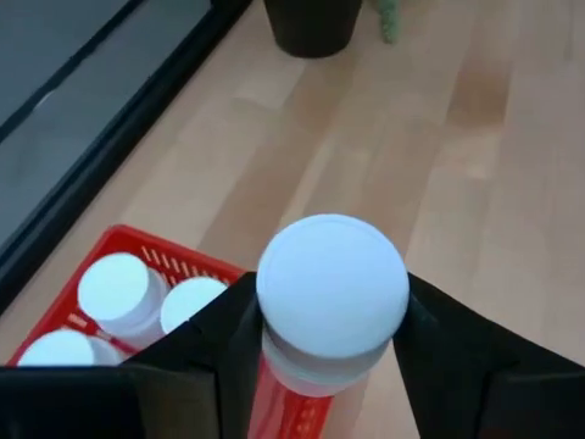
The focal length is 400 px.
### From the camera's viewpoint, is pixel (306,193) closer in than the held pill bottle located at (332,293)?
no

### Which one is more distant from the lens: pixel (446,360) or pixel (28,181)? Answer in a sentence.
From the camera's viewpoint, the farther of pixel (446,360) and pixel (28,181) is pixel (28,181).

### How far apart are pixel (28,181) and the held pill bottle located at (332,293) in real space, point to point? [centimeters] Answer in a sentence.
The held pill bottle located at (332,293) lies at a distance from pixel (28,181) of about 151.4 centimetres.

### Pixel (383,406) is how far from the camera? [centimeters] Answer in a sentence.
The distance from the camera to pixel (383,406) is 22.3 centimetres.

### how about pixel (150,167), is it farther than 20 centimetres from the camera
yes

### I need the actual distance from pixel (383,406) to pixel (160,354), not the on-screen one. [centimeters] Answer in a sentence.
The straight-line distance between pixel (383,406) and pixel (160,354) is 19.6 centimetres.

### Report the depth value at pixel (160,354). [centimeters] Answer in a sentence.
Seen from the camera, pixel (160,354) lies at a depth of 6.2 centimetres.

